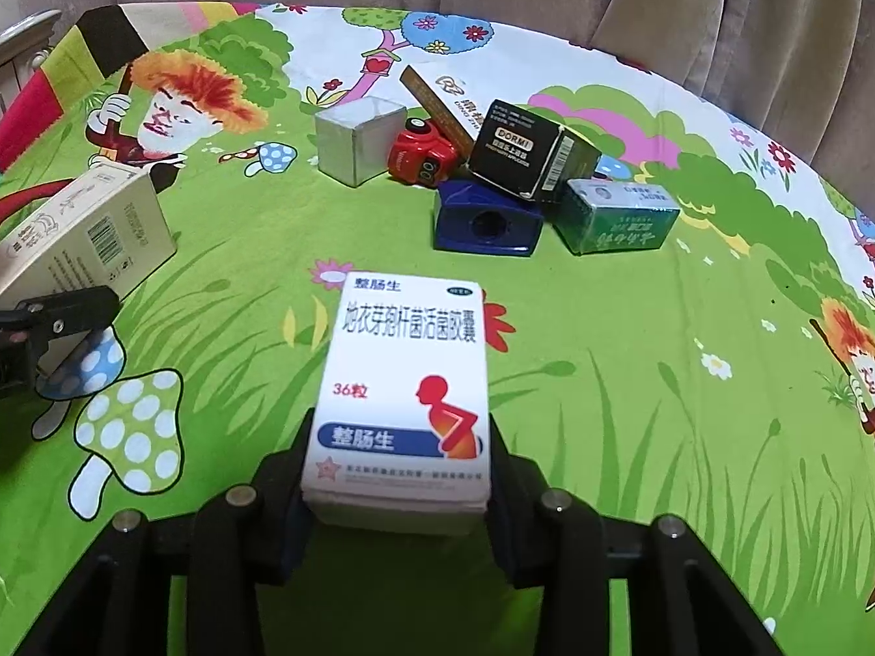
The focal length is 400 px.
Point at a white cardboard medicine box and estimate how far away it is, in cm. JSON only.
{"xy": [406, 388], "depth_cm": 9.3}
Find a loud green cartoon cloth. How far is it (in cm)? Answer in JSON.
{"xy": [623, 382], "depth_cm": 14.0}
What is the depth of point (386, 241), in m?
0.190
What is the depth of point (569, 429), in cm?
12.8
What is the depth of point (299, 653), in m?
0.079
